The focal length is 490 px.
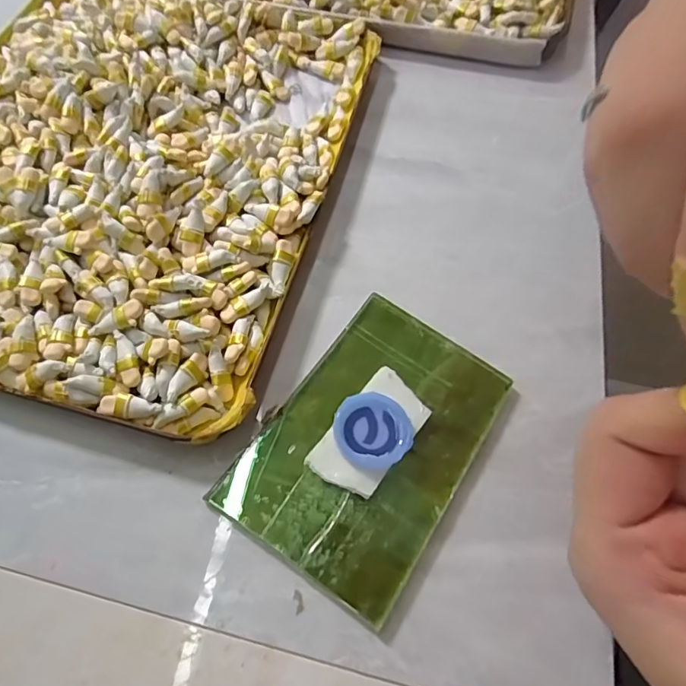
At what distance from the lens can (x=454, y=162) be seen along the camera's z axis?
258 millimetres

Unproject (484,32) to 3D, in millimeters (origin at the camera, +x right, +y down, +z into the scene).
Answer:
(72, -163, 286)

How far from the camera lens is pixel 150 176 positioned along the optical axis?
0.639ft

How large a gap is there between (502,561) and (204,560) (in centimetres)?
9.8

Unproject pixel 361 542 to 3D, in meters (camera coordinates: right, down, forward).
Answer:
(0.005, 0.066, 0.162)

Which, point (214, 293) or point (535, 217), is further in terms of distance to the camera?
point (535, 217)

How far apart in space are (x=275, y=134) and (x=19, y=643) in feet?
0.759

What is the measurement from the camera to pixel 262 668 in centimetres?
14.4

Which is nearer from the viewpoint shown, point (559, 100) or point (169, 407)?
point (169, 407)

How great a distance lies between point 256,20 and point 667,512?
28.6 cm

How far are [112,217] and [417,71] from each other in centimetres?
18.9

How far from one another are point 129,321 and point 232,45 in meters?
0.171

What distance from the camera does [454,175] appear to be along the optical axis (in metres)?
0.253

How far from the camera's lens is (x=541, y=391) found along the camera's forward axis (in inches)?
7.83

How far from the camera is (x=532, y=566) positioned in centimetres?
16.6

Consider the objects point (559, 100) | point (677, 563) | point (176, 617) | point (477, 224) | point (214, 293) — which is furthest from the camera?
point (559, 100)

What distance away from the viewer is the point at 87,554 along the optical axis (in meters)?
0.152

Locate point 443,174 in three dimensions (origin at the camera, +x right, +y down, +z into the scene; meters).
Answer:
(0.046, -0.080, 0.253)

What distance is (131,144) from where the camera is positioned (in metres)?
0.215

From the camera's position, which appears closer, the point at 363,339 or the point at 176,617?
the point at 176,617

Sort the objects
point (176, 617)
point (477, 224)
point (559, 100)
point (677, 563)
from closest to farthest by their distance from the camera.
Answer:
point (677, 563), point (176, 617), point (477, 224), point (559, 100)

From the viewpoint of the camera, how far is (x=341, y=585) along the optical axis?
0.154 meters

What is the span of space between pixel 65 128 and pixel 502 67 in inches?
8.92
